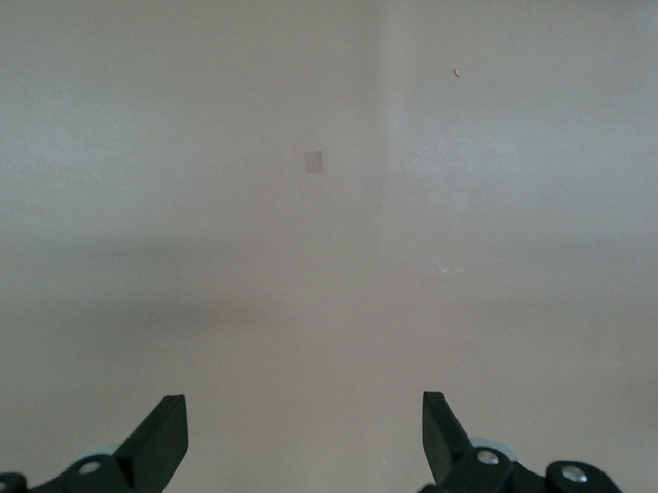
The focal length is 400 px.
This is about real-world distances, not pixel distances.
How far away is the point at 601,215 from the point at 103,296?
73.4 centimetres

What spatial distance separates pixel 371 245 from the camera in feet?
1.878

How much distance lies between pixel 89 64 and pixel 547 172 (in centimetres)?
64.2

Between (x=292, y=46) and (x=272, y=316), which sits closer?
(x=292, y=46)

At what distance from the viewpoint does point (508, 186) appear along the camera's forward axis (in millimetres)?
570

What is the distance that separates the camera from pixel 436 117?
1.804 ft

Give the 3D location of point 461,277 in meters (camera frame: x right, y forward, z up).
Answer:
(0.190, 0.587, -0.040)

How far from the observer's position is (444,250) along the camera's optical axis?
579 millimetres

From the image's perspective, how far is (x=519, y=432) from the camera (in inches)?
24.79

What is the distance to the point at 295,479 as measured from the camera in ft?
2.043

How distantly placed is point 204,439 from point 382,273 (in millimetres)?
371

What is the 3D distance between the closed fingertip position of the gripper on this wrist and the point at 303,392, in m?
0.464

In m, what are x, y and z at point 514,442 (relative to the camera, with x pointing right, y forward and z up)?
(0.292, 0.632, -0.306)

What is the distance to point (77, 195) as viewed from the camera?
541 mm

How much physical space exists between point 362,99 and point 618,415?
637 millimetres

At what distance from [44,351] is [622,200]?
871mm

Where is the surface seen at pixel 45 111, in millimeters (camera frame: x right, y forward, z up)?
(-379, 522, 185)

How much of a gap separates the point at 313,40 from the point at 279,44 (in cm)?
4.5

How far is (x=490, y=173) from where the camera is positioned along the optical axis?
0.566m

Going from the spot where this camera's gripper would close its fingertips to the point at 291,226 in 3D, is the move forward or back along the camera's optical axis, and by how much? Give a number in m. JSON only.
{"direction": "forward", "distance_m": 0.398}

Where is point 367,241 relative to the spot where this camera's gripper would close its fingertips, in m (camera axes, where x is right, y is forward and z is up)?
(0.061, 0.407, 0.075)

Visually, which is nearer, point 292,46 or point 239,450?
point 292,46

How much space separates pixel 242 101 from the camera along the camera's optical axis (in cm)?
53.4

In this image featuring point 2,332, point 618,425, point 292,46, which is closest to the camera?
point 292,46

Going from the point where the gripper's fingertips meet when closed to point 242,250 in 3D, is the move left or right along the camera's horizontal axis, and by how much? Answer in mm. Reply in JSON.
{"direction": "left", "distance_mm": 117}

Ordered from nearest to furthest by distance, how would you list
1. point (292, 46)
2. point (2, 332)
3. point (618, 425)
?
point (292, 46), point (2, 332), point (618, 425)
